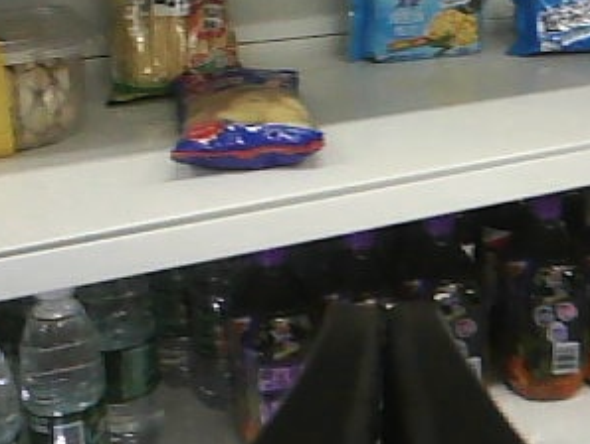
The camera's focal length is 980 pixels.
Q: Would point (226, 443) be more than 2 meters from the camera in this shot?
A: no
Q: Say the depth of point (351, 185). Measure in metres. Digits only.
A: 0.729
Q: What is the distance between the camera and point (553, 330)? Measure in metres. Digits only.
A: 0.929
Q: Depth estimate for point (268, 395), please. Measure in metres. Digits only.
A: 0.876
